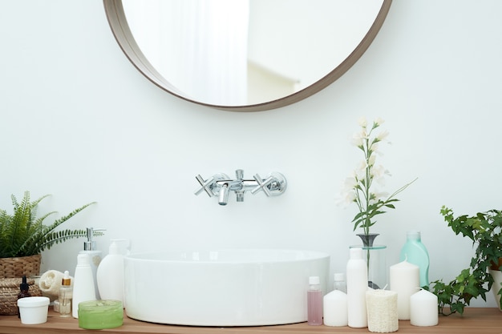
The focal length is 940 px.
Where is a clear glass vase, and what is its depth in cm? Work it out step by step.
Location: (375, 264)
Edge pixels: (366, 237), (382, 288)
Size in the image = √((382 − 366)² + (288 − 237)²) = 53 px
Physical size ≈ 12.3 cm
Depth = focal length × physical size / size in the image = 940 × 12.3 / 53 = 218.2 cm
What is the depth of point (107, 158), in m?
2.555
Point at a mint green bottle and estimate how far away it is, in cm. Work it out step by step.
Location: (416, 255)
Edge pixels: (408, 231), (427, 285)
Size in the image = √((427 − 408)² + (285 − 231)²) = 57 px
Physical size ≈ 13.1 cm
Depth = focal length × physical size / size in the image = 940 × 13.1 / 57 = 216.0 cm
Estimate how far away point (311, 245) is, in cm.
235.8
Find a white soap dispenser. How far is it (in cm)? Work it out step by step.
Location: (92, 255)
Edge pixels: (89, 227), (97, 298)
Size in the image = √((97 − 89)² + (298 − 227)²) = 71 px
Physical size ≈ 18.2 cm
Depth = focal length × physical size / size in the image = 940 × 18.2 / 71 = 241.0 cm
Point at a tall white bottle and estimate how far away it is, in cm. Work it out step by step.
Location: (357, 289)
Edge pixels: (356, 248), (357, 327)
Size in the image = √((357 − 356)² + (327 − 248)²) = 79 px
Physical size ≈ 17.0 cm
Depth = focal length × physical size / size in the image = 940 × 17.0 / 79 = 202.3 cm
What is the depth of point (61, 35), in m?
2.626
